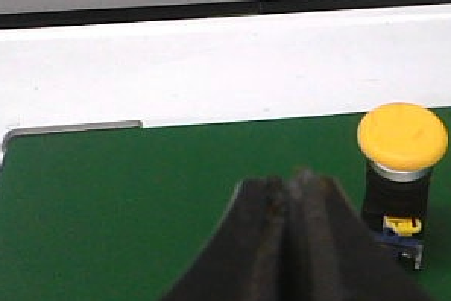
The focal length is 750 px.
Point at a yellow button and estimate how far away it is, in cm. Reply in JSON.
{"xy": [403, 136], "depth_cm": 32.8}
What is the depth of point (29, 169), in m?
0.409
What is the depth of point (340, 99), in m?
0.545
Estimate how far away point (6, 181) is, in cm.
40.3
